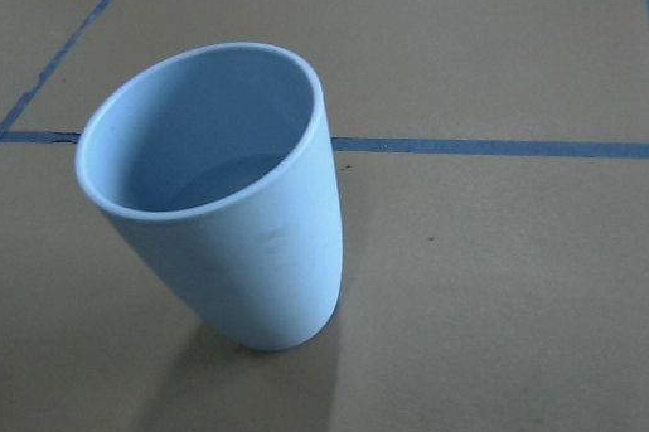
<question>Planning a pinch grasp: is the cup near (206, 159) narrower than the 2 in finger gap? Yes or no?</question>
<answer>no</answer>
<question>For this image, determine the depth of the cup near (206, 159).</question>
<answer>23.4 cm</answer>
